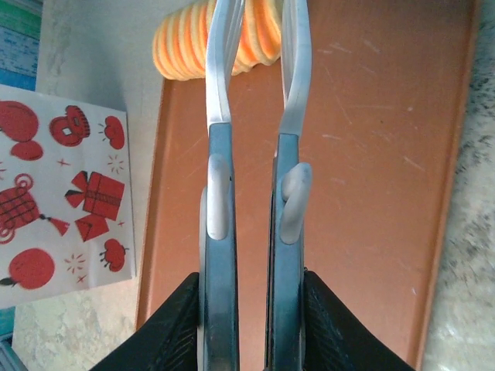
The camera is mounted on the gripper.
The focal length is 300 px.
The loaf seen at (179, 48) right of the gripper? No
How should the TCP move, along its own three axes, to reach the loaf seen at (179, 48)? Left: 0.065 m, up: 0.056 m and forward: 0.220 m
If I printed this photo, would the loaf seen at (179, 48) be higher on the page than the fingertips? Yes
